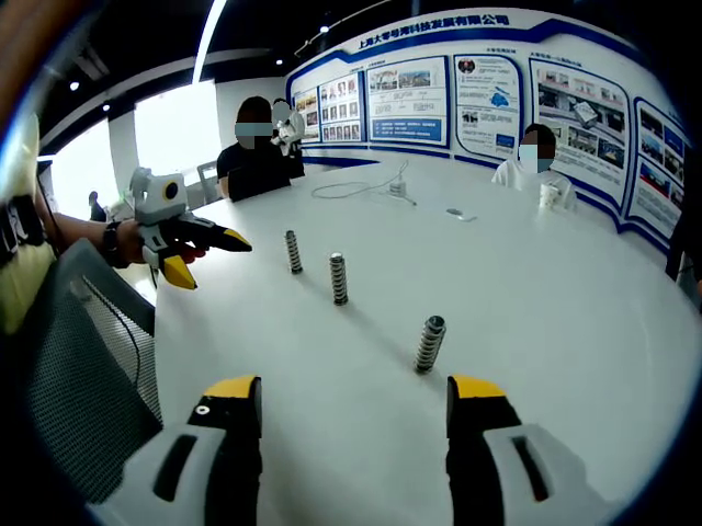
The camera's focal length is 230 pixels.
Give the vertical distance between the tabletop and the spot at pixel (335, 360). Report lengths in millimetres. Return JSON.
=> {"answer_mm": 0}
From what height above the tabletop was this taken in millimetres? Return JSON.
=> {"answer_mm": 169}
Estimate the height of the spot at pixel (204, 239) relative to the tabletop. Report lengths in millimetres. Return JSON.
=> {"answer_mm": 70}
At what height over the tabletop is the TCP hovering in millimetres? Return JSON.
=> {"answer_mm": 47}
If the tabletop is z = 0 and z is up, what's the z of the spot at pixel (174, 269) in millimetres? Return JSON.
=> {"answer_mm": 77}
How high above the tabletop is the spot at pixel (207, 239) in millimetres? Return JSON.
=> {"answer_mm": 69}
